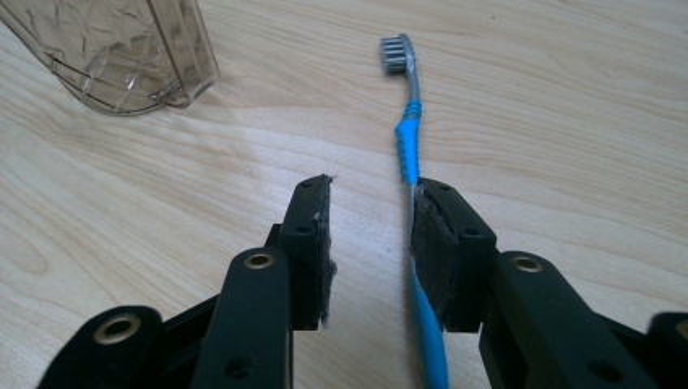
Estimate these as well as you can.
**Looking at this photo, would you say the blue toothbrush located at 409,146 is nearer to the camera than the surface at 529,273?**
No

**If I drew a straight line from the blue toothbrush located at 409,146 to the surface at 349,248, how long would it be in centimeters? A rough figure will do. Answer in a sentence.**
It's about 5 centimetres.

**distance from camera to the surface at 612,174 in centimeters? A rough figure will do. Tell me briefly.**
About 17 centimetres.

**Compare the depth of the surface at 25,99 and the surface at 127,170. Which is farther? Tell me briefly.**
The surface at 25,99.

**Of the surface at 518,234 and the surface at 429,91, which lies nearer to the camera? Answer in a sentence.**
Pretty sure it's the surface at 518,234.

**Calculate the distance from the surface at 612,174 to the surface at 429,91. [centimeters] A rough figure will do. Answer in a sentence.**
My estimate is 10 centimetres.

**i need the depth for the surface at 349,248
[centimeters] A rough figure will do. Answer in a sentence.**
I'd say 15 centimetres.

